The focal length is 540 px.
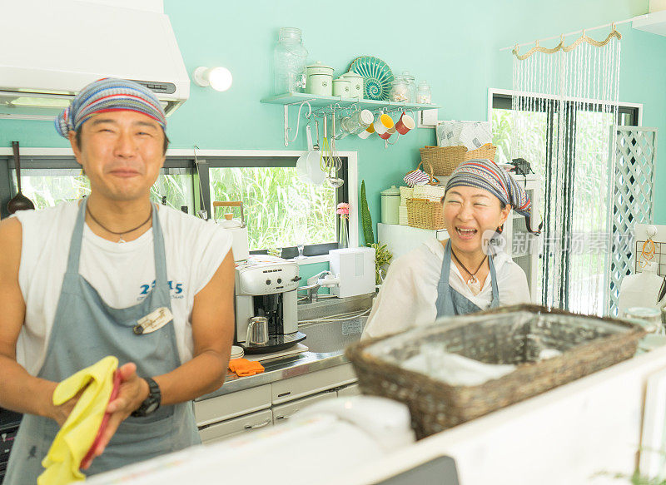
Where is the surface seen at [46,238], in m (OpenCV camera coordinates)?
(-0.63, -0.01, 1.19)

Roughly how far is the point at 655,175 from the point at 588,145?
1.55m

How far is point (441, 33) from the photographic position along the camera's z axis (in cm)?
361

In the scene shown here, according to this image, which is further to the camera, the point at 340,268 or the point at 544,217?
the point at 544,217

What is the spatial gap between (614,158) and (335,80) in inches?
100

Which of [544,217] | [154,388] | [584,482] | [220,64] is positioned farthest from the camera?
[544,217]

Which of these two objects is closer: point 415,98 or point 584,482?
point 584,482

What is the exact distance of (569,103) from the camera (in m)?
4.10

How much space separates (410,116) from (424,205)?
0.70 meters

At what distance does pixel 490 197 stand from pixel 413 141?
2.03 metres

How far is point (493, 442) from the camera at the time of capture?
2.04 feet

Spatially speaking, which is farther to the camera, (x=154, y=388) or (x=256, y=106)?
(x=256, y=106)

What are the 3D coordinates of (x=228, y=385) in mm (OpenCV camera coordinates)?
(-423, 580, 2176)

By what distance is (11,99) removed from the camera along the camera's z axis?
1863mm

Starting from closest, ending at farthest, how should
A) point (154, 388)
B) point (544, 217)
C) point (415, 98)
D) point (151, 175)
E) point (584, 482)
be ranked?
point (584, 482), point (154, 388), point (151, 175), point (415, 98), point (544, 217)

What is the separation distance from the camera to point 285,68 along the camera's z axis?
290 centimetres

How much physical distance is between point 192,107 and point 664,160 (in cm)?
466

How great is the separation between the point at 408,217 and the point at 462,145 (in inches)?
21.4

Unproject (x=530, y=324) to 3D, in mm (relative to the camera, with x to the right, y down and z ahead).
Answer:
(327, 137, 890)

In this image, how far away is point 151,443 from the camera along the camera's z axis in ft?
4.11

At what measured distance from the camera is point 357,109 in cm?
315

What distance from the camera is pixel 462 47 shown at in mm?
3721

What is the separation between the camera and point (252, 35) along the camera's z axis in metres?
2.86
